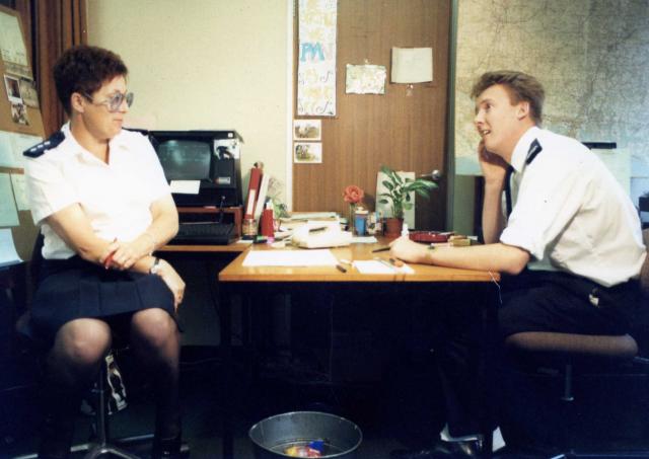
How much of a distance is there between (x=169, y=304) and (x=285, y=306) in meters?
1.28

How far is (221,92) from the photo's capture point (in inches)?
113

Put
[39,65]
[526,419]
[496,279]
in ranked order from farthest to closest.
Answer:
[39,65], [526,419], [496,279]

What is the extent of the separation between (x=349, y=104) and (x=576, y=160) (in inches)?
59.0

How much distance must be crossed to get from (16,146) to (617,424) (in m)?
2.76

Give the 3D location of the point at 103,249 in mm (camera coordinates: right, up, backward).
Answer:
(-673, -62, -1592)

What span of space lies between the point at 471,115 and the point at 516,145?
3.12 ft

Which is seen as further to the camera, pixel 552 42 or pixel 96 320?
pixel 552 42

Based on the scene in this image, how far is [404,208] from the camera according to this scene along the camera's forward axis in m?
2.70

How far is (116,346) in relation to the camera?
5.43 feet

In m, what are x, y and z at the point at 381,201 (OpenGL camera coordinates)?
(0.29, 0.14, -2.66)

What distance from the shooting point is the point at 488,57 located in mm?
2680

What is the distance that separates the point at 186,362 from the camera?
287 cm

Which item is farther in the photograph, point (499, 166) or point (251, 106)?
point (251, 106)

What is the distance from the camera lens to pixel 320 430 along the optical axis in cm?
168

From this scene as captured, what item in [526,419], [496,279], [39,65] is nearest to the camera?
[496,279]

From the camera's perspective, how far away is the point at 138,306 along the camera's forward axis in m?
1.60

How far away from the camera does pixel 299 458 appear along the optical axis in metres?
1.26

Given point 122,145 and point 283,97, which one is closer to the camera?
point 122,145

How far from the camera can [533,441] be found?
1.97m

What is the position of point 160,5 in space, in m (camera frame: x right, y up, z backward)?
(-0.89, 1.22, -2.84)

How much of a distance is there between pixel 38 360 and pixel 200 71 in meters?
1.70

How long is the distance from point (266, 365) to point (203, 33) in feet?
5.95
